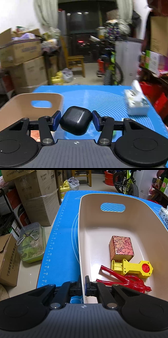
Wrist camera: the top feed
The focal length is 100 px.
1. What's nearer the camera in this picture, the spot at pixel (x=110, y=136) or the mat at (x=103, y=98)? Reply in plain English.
Looks like the spot at pixel (x=110, y=136).
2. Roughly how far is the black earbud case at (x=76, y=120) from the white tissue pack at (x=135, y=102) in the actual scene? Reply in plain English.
My estimate is 30.6 cm.
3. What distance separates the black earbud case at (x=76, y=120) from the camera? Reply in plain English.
11.5 cm or so.
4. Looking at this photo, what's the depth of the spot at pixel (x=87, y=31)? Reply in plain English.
Maybe 281.0 cm.
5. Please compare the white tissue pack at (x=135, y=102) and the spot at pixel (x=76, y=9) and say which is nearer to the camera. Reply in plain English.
The white tissue pack at (x=135, y=102) is closer to the camera.
